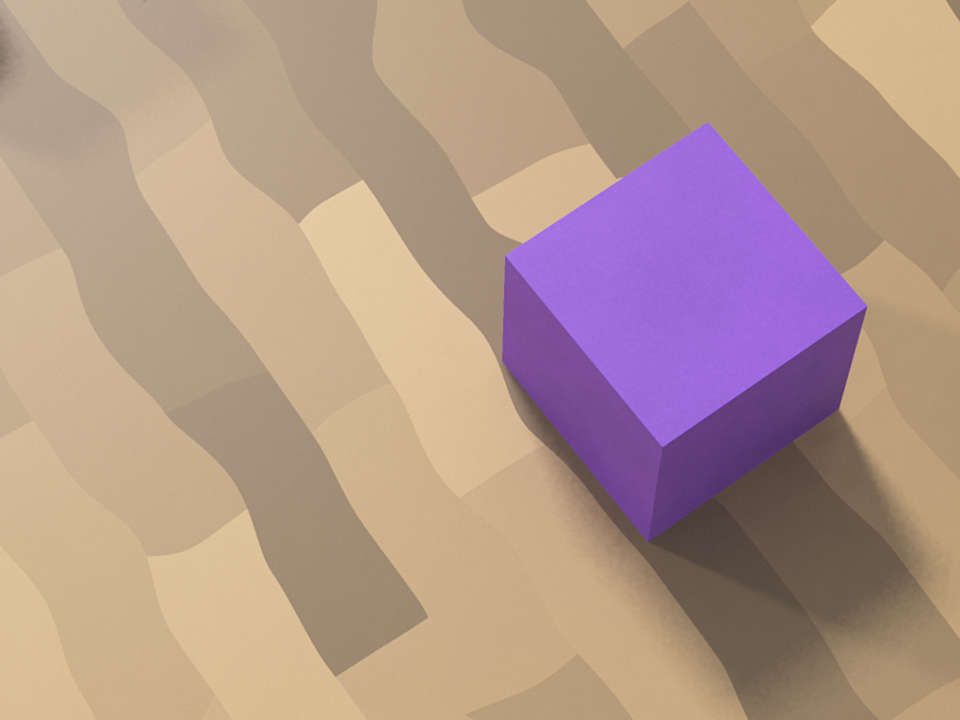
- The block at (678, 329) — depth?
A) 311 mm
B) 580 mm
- B)
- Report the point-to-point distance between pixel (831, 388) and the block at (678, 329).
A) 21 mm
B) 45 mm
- B)
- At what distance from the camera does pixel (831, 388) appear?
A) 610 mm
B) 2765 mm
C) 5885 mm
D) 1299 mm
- A)
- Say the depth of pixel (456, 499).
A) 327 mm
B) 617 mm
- B)
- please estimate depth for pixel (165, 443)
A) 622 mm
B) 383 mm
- A)
